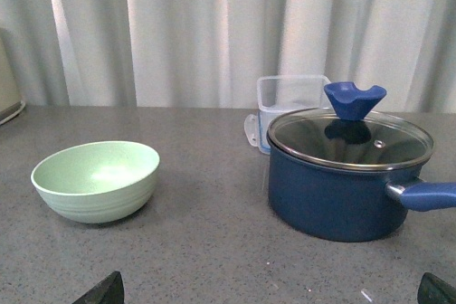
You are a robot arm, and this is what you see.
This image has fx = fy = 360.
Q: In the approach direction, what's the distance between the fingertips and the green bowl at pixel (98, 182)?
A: approximately 328 millimetres
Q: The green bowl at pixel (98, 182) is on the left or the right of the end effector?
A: left
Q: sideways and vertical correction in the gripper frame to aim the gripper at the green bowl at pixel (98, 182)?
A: left by 181 millimetres, down by 138 millimetres
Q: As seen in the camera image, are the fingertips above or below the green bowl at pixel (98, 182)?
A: below
